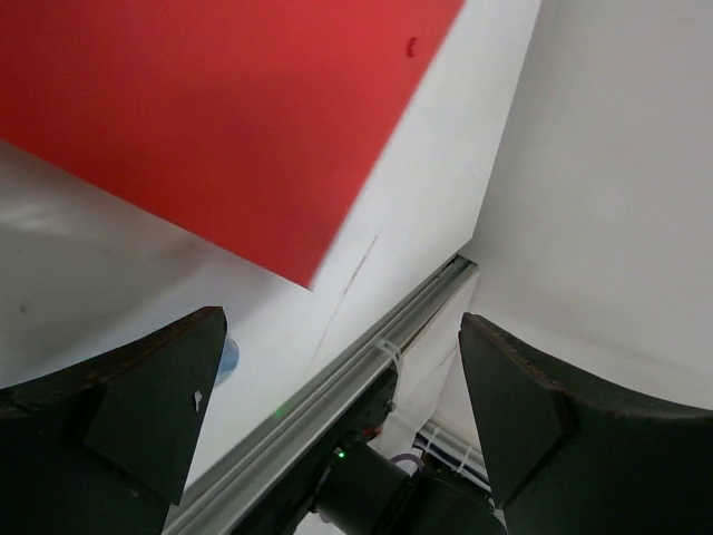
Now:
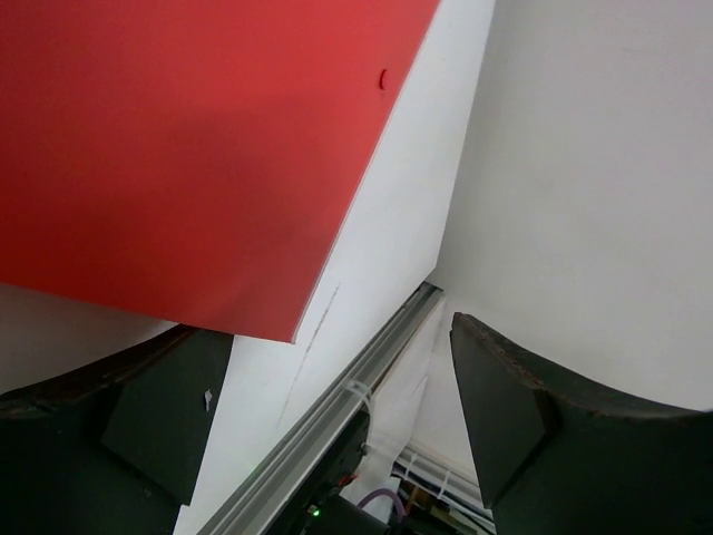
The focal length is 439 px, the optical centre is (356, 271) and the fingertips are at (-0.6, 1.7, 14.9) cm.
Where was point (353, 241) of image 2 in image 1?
[393, 192]
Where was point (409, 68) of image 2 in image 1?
[445, 34]
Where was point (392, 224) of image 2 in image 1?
[432, 183]
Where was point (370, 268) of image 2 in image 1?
[407, 224]
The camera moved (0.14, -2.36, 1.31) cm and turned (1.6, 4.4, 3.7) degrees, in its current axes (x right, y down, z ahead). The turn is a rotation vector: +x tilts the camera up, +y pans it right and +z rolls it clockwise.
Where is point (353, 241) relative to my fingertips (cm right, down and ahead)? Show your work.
In image 1: (393, 192)
Lens distortion: small
Without the rotation = (393, 192) rotated by (-1.6, -4.4, -3.7) degrees = (354, 204)
Disparity in y = 204 - 241 = -37 px
Pixels from centre = 204 - 271 = -67 px
Depth = (focal length * move down - pixels from centre * move ahead) / disparity = (439 * (-2.36) - (-67) * 1.31) / (-37) = (-1036.04 - (-87.77)) / (-37) = -948.27 / (-37) = 25.6 cm
Right of the camera = (x - centre x) * depth / focal length = (353 - 356) * 25.6 / 439 = -0.2 cm
Down from the camera = (y - centre y) * depth / focal length = (241 - 271) * 25.6 / 439 = -1.7 cm
Offset = (right, down, depth) - fingertips = (-0.2, -1.7, 25.6) - (-0.6, 1.7, 14.9) = (0.4, -3.4, 10.7) cm
Between the fingers? no
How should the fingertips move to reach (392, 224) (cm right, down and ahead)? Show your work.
In image 1: (432, 183)
Lens distortion: small
Without the rotation = (432, 183) rotated by (-1.6, -4.4, -3.7) degrees = (392, 193)
Disparity in y = 193 - 224 = -31 px
Pixels from centre = 193 - 271 = -78 px
Depth = (focal length * move down - pixels from centre * move ahead) / disparity = (439 * (-2.36) - (-78) * 1.31) / (-31) = (-1036.04 - (-102.18)) / (-31) = -933.86 / (-31) = 30.1 cm
Right of the camera = (x - centre x) * depth / focal length = (392 - 356) * 30.1 / 439 = 2.5 cm
Down from the camera = (y - centre y) * depth / focal length = (224 - 271) * 30.1 / 439 = -3.2 cm
Offset = (right, down, depth) - fingertips = (2.5, -3.2, 30.1) - (-0.6, 1.7, 14.9) = (3.1, -4.9, 15.2) cm
Between the fingers? no
